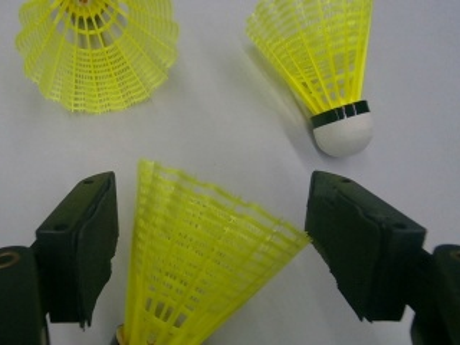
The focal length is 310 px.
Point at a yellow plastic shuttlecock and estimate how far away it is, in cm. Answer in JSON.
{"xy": [95, 45], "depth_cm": 16.2}
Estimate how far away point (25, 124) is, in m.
0.146
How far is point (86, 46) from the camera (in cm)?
16.1
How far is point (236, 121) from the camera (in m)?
0.163
